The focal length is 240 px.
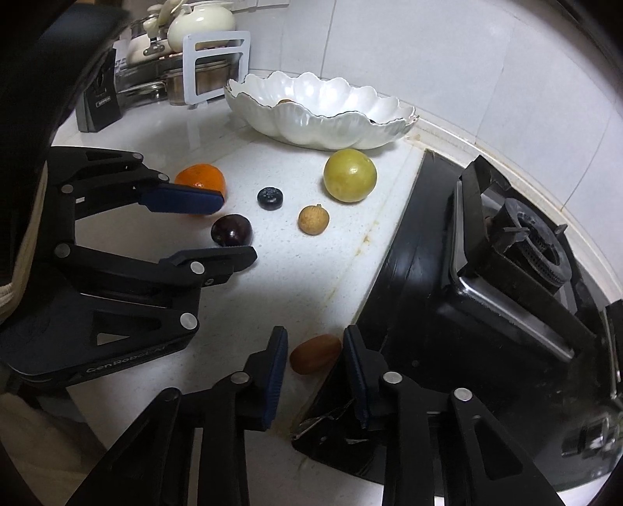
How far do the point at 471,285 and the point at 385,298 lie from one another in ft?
0.257

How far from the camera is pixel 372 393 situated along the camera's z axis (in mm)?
73

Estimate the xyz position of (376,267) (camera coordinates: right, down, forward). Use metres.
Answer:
(0.046, 0.001, 0.174)

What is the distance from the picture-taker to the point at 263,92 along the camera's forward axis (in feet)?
1.063

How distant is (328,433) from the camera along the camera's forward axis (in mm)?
96

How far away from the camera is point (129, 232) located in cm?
16.0

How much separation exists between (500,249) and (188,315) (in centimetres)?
19.8

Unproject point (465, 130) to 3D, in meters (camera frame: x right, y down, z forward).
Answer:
(0.285, -0.258, 0.333)

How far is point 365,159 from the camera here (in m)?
0.187

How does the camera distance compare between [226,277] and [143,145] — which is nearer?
[226,277]

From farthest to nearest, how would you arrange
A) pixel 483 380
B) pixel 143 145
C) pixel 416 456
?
pixel 143 145 > pixel 483 380 > pixel 416 456

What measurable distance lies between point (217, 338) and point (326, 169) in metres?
0.160

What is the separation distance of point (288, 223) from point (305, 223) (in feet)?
0.072

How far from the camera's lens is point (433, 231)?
0.678 feet

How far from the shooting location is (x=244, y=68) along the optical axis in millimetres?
397

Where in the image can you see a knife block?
[97, 97]

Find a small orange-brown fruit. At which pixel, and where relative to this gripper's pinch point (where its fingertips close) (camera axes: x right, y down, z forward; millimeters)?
(315, 354), offset (-1, 8, -12)

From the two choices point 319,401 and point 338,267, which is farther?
point 338,267

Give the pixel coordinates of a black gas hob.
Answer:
[506, 253]

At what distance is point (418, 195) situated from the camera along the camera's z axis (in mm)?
242
